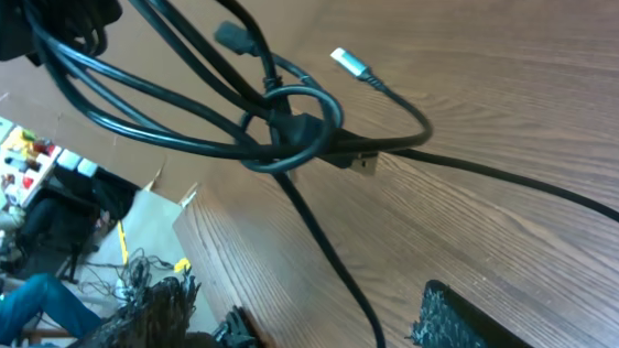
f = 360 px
| point (458, 75) depth from viewpoint | 57 cm |
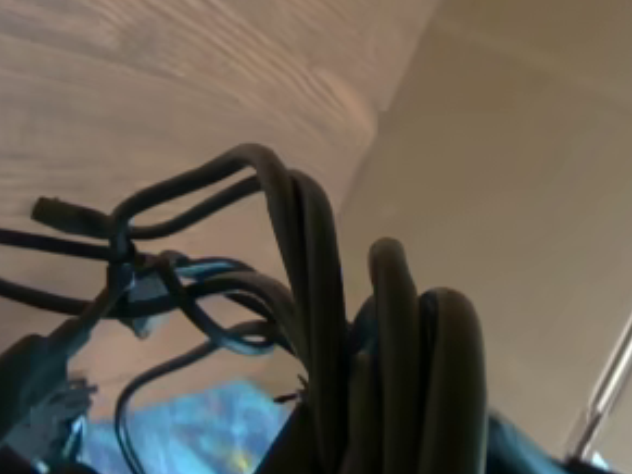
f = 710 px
| point (374, 370) depth from viewpoint | 9 cm |
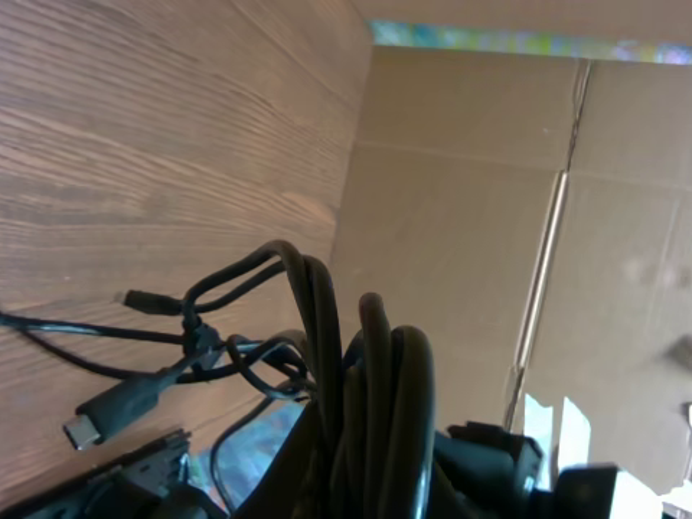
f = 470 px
| point (159, 447) depth from viewpoint | 62 cm |
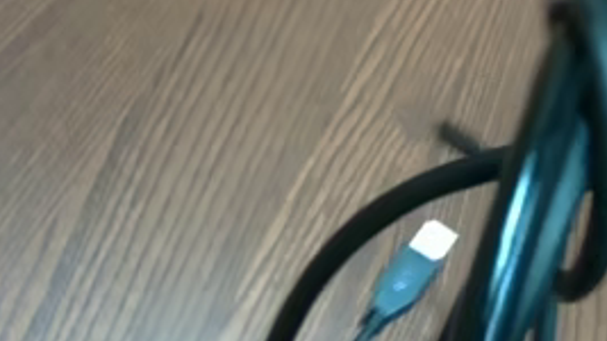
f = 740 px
| point (162, 46) depth from viewpoint | 55 cm |
